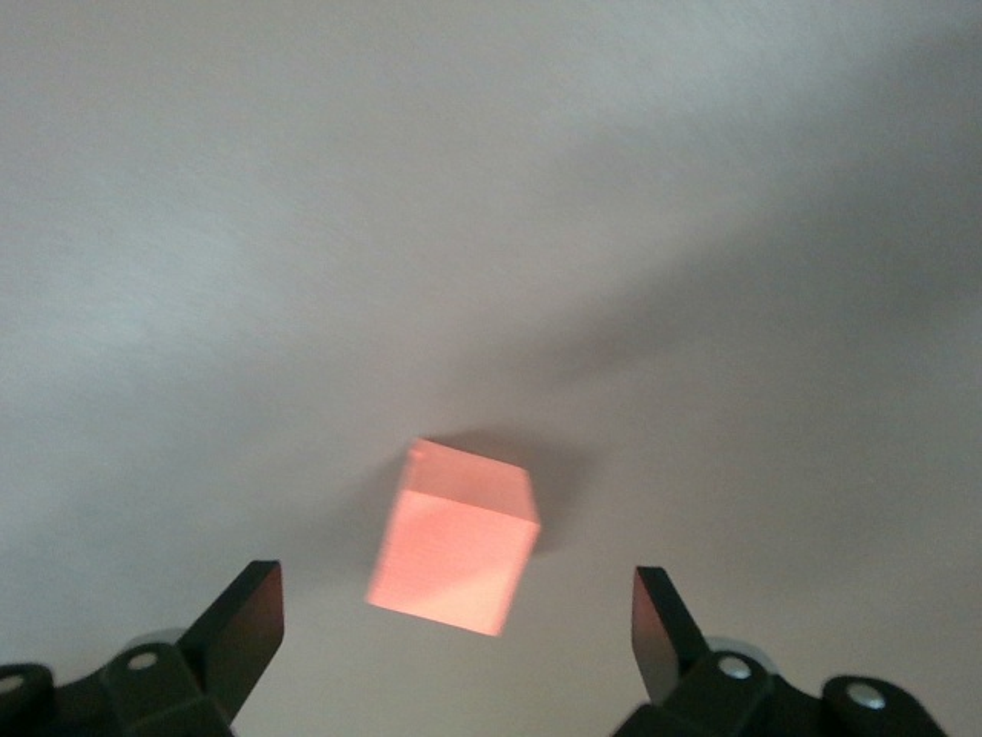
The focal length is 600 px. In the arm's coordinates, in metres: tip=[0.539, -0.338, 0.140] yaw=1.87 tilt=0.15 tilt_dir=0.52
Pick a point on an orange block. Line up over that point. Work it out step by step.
Orange block: at (456, 538)
Where the gripper would land: (466, 430)
Offset right in the image ≈ -0.004 m
Offset up in the image ≈ -0.027 m
Image right, in the arm's axes = (cos(yaw), sin(yaw)) = (cos(1.87), sin(1.87)) = (-0.295, 0.956)
Image up, in the arm's axes = (-sin(yaw), cos(yaw)) = (-0.956, -0.295)
Move = offset right × image right + offset up × image up = -0.004 × (-0.295, 0.956) + (-0.027) × (-0.956, -0.295) = (0.027, 0.004) m
Goal = tip + move = (0.539, -0.338) + (0.027, 0.004) = (0.566, -0.334) m
Distance to move = √(0.027² + 0.004²) = 0.027 m
Lined up before moving (within 0.02 m)? 0.027 ≥ 0.02, so no
